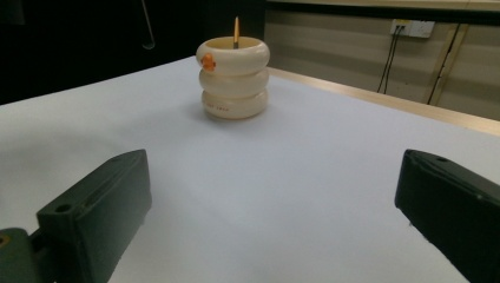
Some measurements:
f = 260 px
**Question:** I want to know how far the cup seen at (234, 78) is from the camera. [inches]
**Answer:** Around 13.2 in.

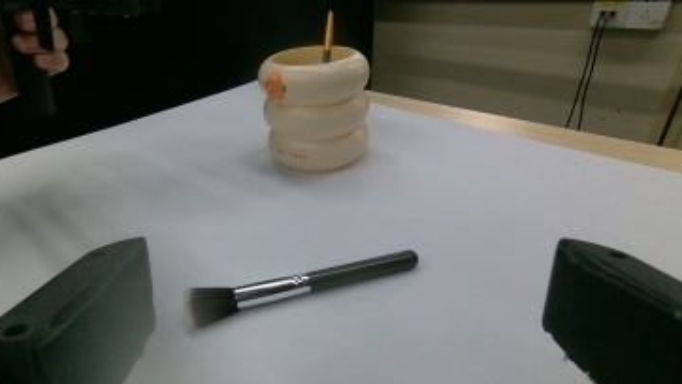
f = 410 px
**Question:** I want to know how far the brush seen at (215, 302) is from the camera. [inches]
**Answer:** Around 9.5 in.

